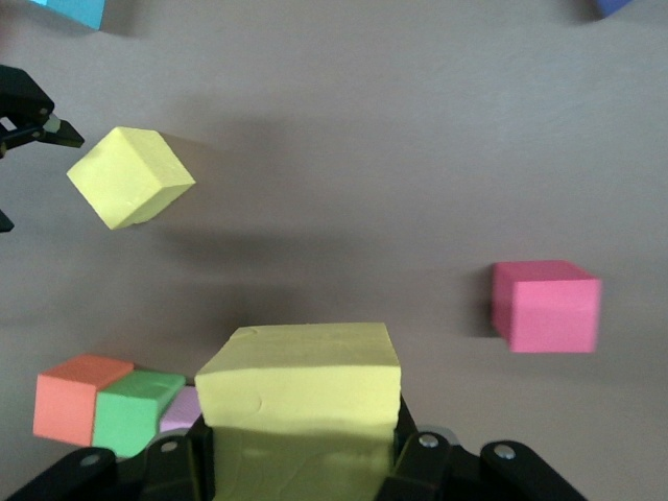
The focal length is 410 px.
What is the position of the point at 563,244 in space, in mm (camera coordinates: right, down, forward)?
(198, -6, 350)

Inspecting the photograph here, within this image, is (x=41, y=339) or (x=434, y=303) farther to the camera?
(x=41, y=339)

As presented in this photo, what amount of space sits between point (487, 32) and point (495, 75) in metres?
0.033

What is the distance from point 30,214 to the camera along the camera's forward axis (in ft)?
1.343

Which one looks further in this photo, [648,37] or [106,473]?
[648,37]

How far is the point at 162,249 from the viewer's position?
0.398 metres

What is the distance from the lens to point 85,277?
0.416 m

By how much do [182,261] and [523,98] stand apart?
341 millimetres

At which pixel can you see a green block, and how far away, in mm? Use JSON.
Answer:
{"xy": [142, 412], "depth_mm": 369}

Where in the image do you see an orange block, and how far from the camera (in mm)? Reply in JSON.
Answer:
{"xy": [78, 398], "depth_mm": 379}

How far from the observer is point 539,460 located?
4.01 inches

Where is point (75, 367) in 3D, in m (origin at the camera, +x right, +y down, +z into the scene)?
(-0.264, 0.117, 0.405)

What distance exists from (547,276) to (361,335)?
22.1 centimetres

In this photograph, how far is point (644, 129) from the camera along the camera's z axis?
1.060ft

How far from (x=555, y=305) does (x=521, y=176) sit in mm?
111

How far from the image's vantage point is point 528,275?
0.319 metres

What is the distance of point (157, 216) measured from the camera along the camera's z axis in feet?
1.283

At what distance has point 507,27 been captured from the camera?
319 mm

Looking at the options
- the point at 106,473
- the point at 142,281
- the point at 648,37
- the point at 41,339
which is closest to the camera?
the point at 106,473
